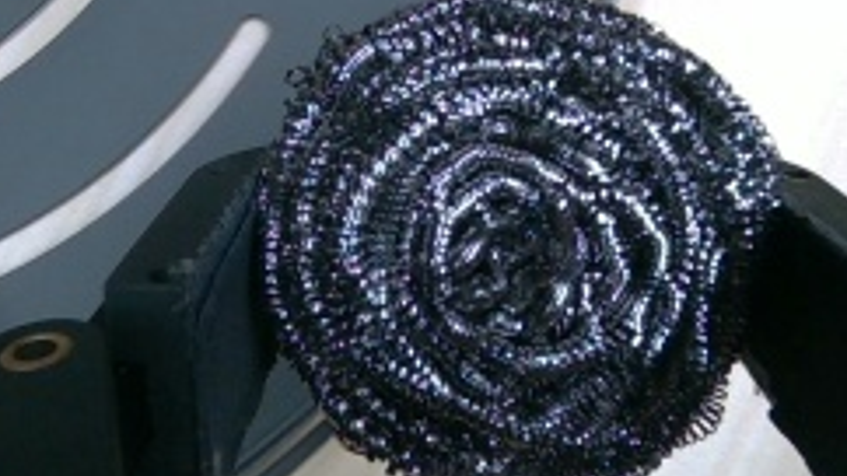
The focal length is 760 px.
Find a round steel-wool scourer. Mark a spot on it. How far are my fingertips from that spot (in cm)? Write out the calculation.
Where the fingertips would meet: pixel (495, 204), depth ≈ 11.4 cm
Round steel-wool scourer: pixel (519, 176), depth ≈ 7.8 cm
Forward = object depth - fingertip depth = 7.8 - 11.4 = -3.6 cm
Right of the fingertips ≈ 0.0 cm
Down from the fingertips ≈ -0.5 cm
Total distance = √(forward² + right² + down²) = √((-3.6)² + 0.0² + (-0.5)²) = 3.6 cm
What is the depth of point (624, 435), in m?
0.081
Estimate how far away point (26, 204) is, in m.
0.178
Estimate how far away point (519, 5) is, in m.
0.080
